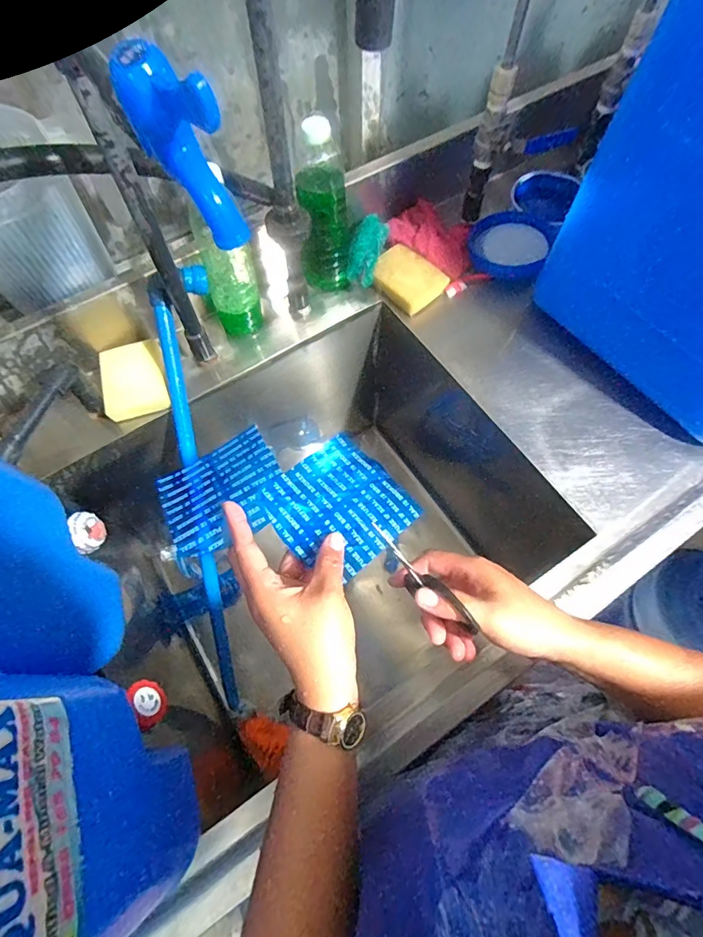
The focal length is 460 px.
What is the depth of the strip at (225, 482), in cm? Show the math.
Opposite edges: (167, 527), (279, 465)
Actual size ≈ 10.5 cm
Apparent size = √((279 − 167)² + (527 − 465)²) = 128 px
Distance = focal length × actual size ÷ apparent size = 460 × 10.5 ÷ 128 = 37.7 cm
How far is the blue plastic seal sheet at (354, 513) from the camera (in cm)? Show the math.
Opposite edges: (297, 464), (379, 556)
Actual size ≈ 9.9 cm
Apparent size = √((379 − 297)² + (556 − 464)²) = 123 px
Distance = focal length × actual size ÷ apparent size = 460 × 9.9 ÷ 123 = 37.0 cm
